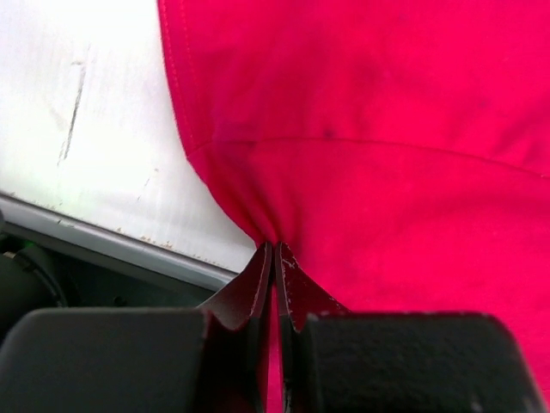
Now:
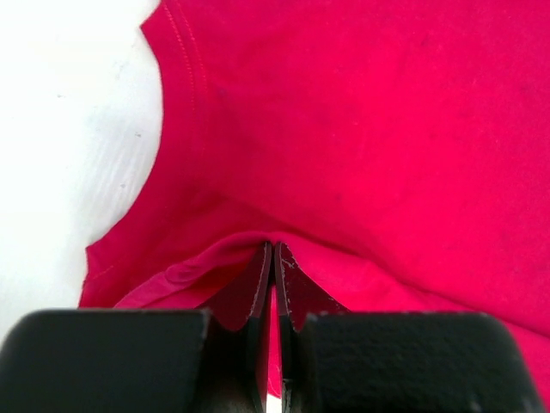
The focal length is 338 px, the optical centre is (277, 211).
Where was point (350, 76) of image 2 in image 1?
out of view
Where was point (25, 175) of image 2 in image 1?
out of view
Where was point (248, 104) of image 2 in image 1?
out of view
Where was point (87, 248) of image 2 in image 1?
out of view
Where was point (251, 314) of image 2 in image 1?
on the gripper
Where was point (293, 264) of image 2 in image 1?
on the gripper
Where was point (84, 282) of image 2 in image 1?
out of view
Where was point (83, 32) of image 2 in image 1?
out of view
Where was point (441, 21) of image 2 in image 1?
out of view
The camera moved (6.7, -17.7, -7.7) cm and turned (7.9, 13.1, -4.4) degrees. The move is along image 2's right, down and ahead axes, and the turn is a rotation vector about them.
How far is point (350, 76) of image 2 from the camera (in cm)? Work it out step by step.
Match in image 1: out of view, so can't triangulate
Estimated depth ≈ 22.4 cm
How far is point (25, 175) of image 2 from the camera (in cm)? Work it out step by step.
Match in image 1: out of view, so can't triangulate
Estimated depth ≈ 20.0 cm
